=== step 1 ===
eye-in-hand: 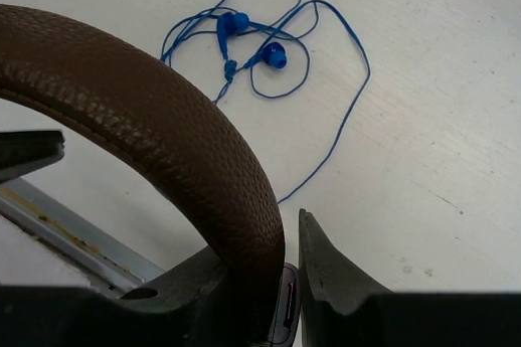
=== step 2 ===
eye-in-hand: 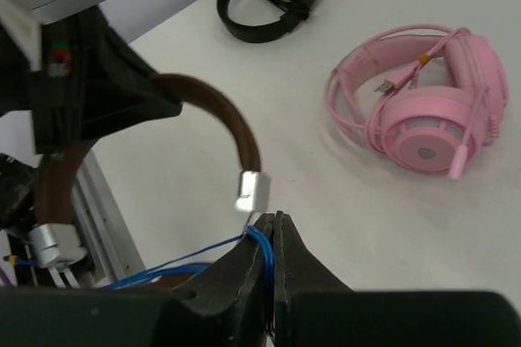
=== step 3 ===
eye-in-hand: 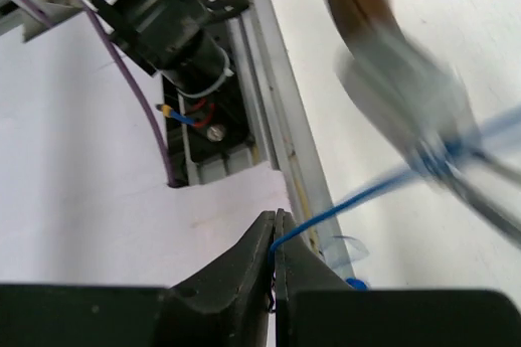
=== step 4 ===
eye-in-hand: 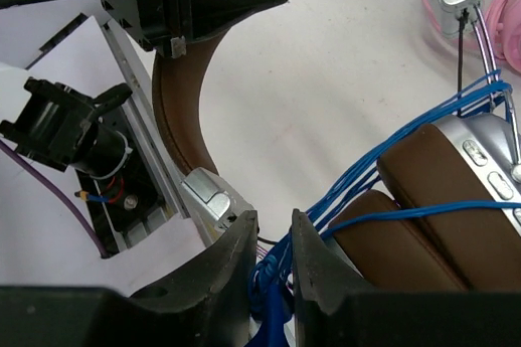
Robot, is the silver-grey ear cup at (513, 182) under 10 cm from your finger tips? Yep
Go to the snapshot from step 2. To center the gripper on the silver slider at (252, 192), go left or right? Left
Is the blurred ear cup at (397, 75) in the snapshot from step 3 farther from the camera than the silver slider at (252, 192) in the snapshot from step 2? Nope
